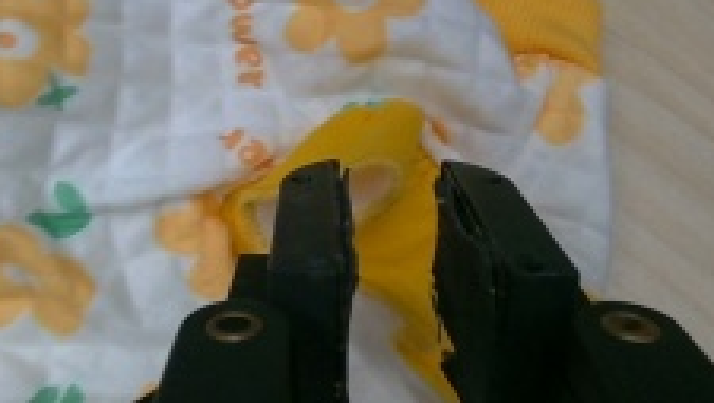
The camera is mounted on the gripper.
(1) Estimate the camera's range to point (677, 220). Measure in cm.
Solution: 16.1
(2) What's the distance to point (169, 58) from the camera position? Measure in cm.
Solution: 14.2
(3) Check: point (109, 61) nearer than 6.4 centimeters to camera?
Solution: no
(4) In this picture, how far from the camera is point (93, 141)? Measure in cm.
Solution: 13.6
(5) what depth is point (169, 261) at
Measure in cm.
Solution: 13.2
